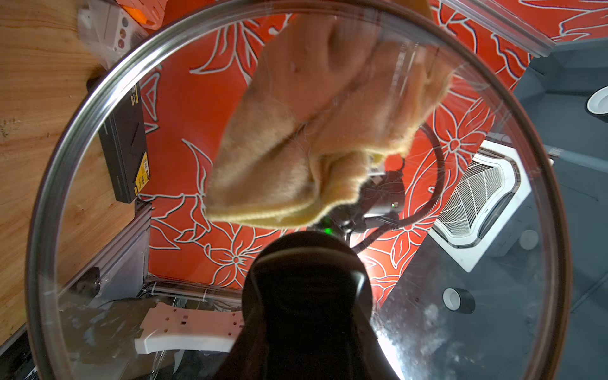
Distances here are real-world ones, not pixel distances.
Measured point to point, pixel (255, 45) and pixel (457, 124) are 60.6 cm apart.
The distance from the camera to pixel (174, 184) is 62.2 cm.
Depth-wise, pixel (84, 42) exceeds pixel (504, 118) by 17.5 cm.
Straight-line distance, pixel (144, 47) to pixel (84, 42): 30.4 cm.
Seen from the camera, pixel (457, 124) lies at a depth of 63.8 cm.
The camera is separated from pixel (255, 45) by 51.0 cm.
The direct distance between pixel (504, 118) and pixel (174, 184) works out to 71.2 cm.
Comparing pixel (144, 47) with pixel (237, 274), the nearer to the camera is pixel (144, 47).
